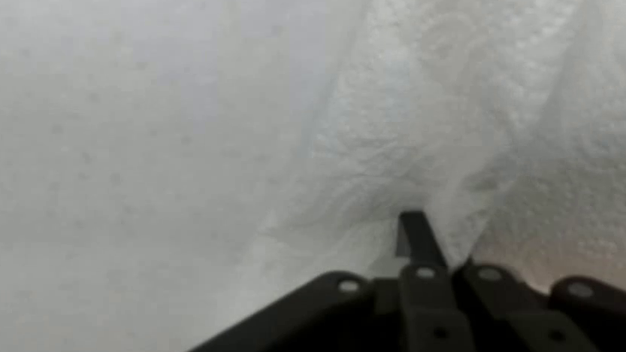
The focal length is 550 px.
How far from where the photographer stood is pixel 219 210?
7.43 inches

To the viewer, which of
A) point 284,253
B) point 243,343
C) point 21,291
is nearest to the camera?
point 243,343

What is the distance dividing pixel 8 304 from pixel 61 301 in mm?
23

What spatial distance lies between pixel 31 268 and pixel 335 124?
0.132 metres

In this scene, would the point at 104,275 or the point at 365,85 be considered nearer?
the point at 365,85

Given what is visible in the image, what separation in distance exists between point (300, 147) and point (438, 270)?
6.5 cm

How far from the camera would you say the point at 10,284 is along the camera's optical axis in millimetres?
216

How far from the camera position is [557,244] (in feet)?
0.555

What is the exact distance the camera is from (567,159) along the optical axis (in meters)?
0.156

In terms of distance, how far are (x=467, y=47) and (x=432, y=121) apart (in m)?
0.022

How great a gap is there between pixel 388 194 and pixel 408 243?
24mm

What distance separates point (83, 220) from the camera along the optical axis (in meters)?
0.198

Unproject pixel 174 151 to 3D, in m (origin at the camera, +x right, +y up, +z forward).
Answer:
(-0.045, 0.008, 0.180)

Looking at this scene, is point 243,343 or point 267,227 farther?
point 267,227

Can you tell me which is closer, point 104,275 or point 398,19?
point 398,19

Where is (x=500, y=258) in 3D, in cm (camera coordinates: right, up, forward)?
(6.0, -2.6, 17.2)

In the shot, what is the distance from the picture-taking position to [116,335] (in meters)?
0.224

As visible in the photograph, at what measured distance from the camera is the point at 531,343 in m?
0.094

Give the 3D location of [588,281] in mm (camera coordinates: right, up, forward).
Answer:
(61, -23, 120)

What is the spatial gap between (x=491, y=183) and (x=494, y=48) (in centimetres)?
3.9

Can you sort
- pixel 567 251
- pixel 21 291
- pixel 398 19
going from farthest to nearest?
pixel 21 291 > pixel 567 251 > pixel 398 19

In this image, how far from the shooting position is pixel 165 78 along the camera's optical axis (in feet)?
0.555

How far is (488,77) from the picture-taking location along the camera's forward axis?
5.77 inches
